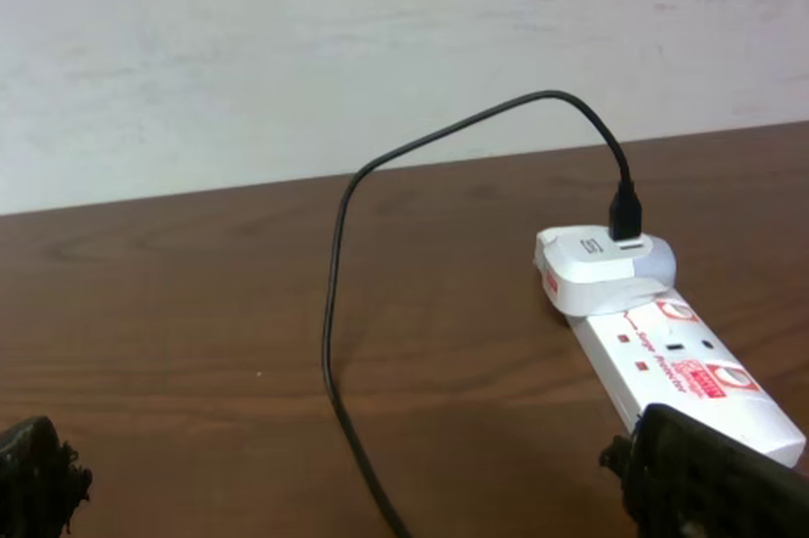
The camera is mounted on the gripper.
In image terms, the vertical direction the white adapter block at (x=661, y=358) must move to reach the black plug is up.
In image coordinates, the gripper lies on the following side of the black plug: left.
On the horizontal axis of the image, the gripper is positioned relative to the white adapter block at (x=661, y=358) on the left.
